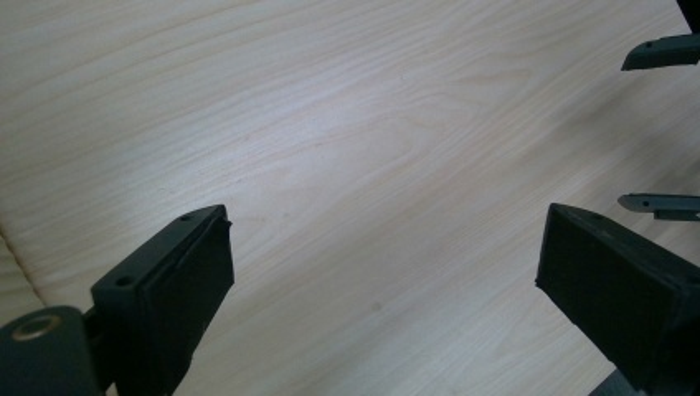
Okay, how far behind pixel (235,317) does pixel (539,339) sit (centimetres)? 5.2 centimeters.
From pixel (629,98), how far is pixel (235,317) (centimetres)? 36.7 centimeters.
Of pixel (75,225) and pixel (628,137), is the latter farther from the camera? Yes.
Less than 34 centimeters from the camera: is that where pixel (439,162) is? Yes.
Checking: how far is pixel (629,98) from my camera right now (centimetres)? 31.3 centimeters.
